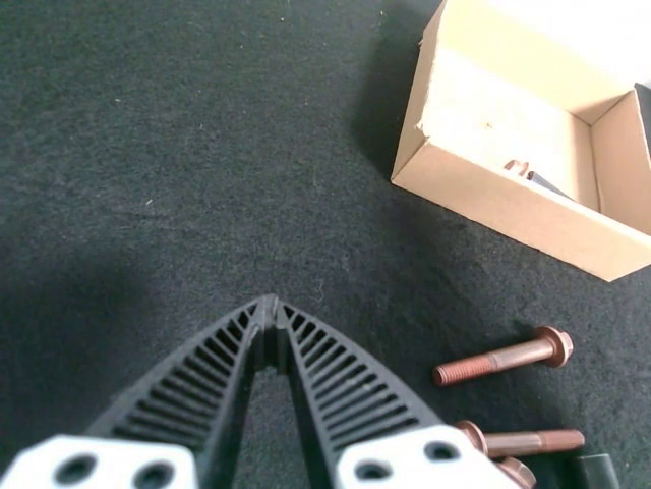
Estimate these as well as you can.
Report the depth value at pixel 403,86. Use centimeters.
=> 32.2cm
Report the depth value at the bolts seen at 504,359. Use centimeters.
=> 21.8cm
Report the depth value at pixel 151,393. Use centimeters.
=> 9.1cm
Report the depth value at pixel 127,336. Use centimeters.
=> 18.7cm
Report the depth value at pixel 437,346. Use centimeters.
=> 22.1cm
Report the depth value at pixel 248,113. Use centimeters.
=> 26.3cm
